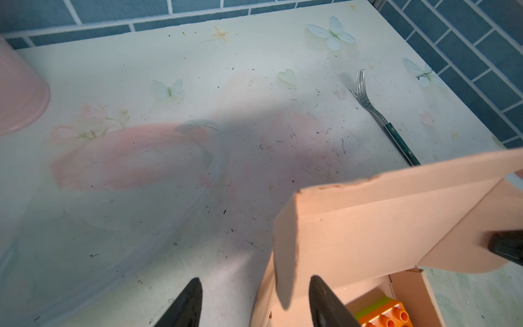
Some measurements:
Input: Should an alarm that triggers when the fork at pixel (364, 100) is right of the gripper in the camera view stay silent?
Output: no
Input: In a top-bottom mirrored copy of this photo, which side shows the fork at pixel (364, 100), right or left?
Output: right
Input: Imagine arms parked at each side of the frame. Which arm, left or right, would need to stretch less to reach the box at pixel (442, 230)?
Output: right
